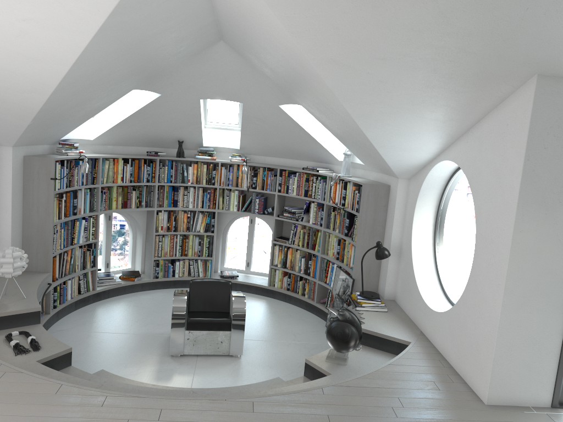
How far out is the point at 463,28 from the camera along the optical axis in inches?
115

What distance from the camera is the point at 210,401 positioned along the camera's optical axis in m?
3.40

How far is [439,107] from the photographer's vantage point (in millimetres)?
3911

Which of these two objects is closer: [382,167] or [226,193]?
[382,167]

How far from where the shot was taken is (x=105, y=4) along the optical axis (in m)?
2.86

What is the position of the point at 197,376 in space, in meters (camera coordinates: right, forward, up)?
(-0.88, 5.07, -1.88)

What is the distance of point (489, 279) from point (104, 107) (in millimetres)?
4549

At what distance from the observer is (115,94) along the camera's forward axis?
542 centimetres

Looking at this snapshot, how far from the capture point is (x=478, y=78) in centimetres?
345

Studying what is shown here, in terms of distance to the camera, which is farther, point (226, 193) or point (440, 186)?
point (226, 193)

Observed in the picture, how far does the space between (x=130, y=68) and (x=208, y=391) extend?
3.01 m

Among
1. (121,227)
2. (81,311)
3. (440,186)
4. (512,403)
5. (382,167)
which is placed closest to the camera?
(512,403)

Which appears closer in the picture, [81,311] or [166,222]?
[81,311]

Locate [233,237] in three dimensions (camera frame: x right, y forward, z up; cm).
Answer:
(-304, 3113, -264)

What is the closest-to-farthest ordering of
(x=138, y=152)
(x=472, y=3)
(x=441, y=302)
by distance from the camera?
(x=472, y=3)
(x=441, y=302)
(x=138, y=152)

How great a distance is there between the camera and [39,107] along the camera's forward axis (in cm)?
430

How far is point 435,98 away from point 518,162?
2.54ft

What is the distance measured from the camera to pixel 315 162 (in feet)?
24.4

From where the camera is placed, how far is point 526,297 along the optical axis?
3.59 metres

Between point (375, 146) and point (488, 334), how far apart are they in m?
1.99

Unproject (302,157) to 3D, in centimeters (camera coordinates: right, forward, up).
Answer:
(32, 745, 60)

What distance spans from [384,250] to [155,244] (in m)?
3.63

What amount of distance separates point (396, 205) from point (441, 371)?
6.91ft
